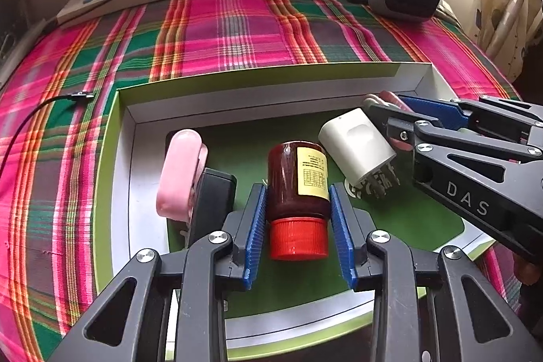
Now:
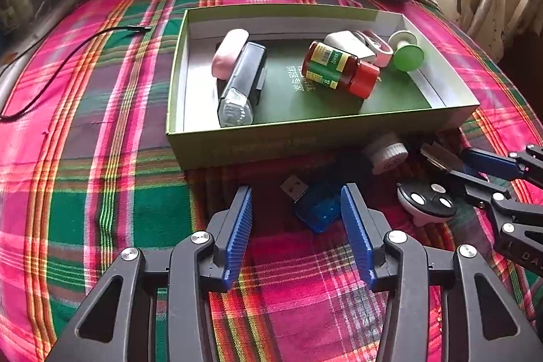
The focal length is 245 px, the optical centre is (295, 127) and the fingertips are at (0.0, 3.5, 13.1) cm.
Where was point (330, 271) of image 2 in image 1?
out of view
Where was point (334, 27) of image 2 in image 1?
[335, 91]
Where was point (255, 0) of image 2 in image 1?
[229, 39]
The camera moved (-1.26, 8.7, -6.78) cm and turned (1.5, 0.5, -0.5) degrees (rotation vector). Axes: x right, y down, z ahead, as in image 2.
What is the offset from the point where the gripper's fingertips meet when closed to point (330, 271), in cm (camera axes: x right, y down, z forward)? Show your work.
Same point in image 1: out of view, so can't triangulate
Depth by eye: about 11.4 cm
Right of the camera: about 1.8 cm
Down from the camera: about 7.7 cm
From the fingertips = (right, down, depth) - fingertips = (1.8, 7.7, 11.4) - (0.0, 3.5, 13.1) = (1.8, 4.2, -1.7) cm
Between the fingers? no
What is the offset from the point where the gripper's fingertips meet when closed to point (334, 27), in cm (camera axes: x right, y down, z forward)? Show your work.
Same point in image 1: (335, 91)
Lens distortion: too large to triangulate
Depth by eye: about 24.7 cm
Right of the camera: about 4.2 cm
Down from the camera: about -10.7 cm
From the fingertips = (right, down, depth) - fingertips = (4.2, -10.7, 24.7) - (0.0, 3.5, 13.1) = (4.2, -14.2, 11.6) cm
Between the fingers? no
